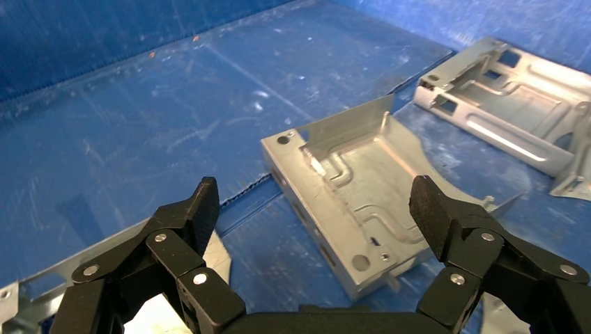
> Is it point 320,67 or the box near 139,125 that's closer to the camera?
The box near 139,125 is nearer.
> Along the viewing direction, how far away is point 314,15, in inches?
Roughly 15.3 in.
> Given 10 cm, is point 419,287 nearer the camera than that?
no
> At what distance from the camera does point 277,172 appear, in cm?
Roughly 18.9 cm.
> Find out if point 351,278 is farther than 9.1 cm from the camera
yes
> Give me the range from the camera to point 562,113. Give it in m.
About 0.243 m.
